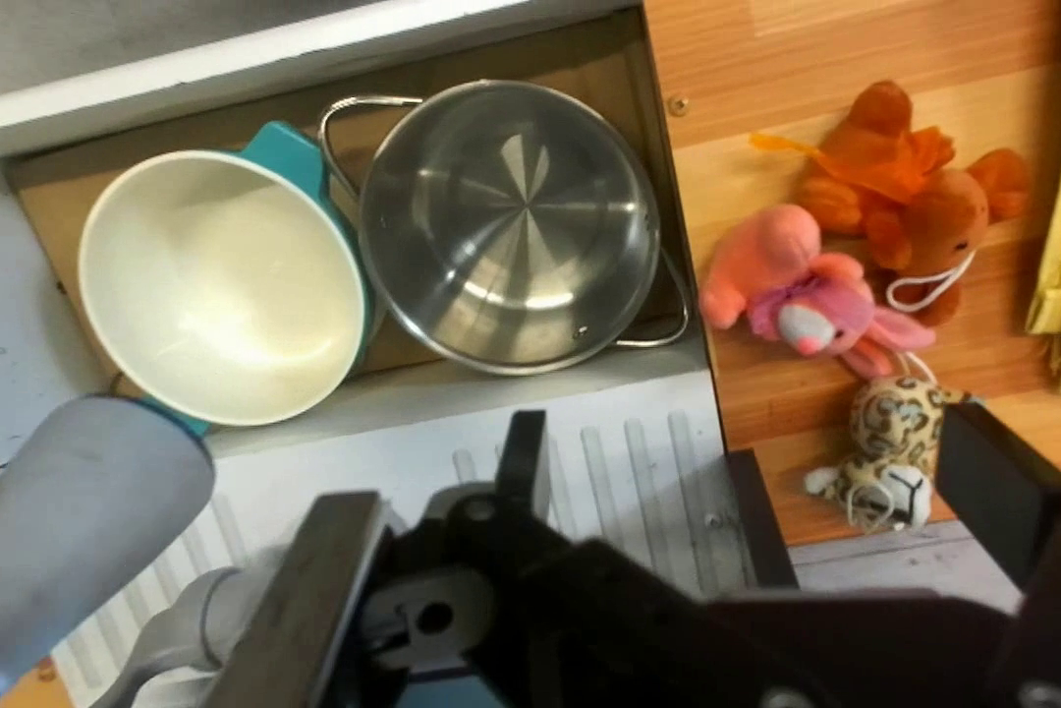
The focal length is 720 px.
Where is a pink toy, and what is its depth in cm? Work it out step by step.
Pixel: (801, 291)
Edge pixels: (725, 237), (873, 377)
Apparent span = √((873 − 725)² + (377 − 237)²) = 204 px
Actual span ≈ 7.7 cm
Depth = focal length × actual span ÷ apparent span = 720 × 7.7 ÷ 204 = 27.2 cm
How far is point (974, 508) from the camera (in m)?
0.146
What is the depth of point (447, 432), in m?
0.305
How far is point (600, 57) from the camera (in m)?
0.337
